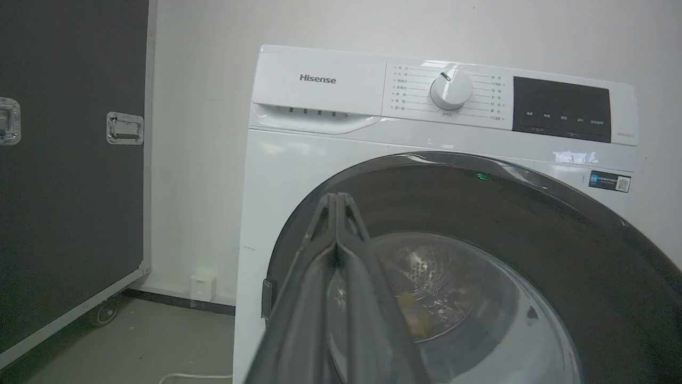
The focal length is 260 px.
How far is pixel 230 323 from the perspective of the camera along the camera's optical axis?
3.268 ft

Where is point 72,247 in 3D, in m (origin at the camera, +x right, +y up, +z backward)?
(-0.770, -0.180, -0.726)

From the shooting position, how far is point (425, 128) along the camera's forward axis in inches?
15.63

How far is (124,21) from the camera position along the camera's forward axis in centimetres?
79.3

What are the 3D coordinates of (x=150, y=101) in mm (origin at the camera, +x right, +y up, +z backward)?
(-698, 317, -956)

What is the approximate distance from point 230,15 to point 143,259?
98.7cm

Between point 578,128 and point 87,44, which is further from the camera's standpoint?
point 87,44

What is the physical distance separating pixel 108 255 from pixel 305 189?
884 mm

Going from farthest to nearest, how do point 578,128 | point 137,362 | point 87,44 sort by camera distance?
point 137,362, point 87,44, point 578,128

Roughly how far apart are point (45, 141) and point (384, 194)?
0.86 meters

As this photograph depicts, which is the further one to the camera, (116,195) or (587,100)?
(116,195)

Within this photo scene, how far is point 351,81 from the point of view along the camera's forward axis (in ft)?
1.32

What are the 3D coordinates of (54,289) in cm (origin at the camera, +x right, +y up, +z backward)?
(-78.7, -29.0, -68.3)

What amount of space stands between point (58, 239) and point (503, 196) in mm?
1036

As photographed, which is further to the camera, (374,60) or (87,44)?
(87,44)

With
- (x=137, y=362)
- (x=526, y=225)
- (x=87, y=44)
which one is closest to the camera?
(x=526, y=225)

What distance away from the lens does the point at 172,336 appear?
2.992 ft

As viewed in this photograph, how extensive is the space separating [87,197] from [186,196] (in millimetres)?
298

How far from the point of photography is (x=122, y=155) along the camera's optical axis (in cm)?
86.8

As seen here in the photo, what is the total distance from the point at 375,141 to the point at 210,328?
3.230 ft

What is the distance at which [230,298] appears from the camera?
103.7 centimetres

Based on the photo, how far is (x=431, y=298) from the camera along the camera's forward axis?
1.512 ft

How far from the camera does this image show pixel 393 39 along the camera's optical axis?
2.828ft
